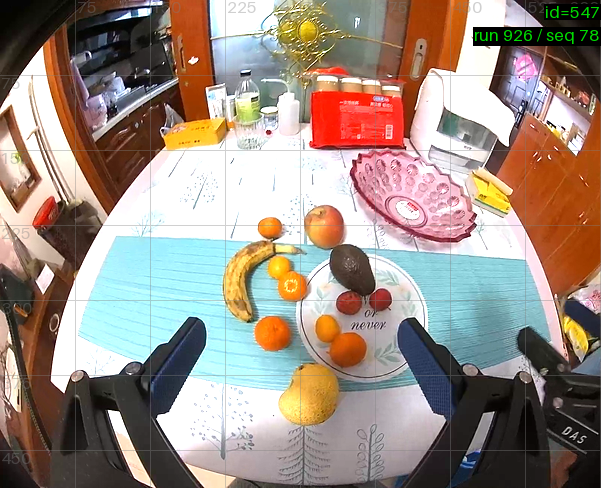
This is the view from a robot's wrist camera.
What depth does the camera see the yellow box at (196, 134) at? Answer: 556 millimeters
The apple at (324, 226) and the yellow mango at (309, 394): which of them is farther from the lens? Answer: the apple
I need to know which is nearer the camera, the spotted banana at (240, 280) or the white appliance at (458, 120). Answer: the spotted banana
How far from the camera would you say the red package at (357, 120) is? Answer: 517 millimeters
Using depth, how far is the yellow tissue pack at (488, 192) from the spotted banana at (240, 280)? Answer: 637 millimeters
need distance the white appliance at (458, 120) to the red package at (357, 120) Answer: 296 millimeters
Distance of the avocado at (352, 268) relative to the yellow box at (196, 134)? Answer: 579 millimeters
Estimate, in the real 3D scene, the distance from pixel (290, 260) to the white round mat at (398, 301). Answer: 183 millimeters
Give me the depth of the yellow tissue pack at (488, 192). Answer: 447 millimeters
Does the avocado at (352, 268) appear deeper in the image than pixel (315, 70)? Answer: no
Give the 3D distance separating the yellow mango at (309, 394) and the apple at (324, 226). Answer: 235 millimeters
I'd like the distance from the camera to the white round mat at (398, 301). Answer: 329 millimeters
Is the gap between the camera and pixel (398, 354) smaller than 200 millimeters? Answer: no
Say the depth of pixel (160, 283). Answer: 329 millimeters
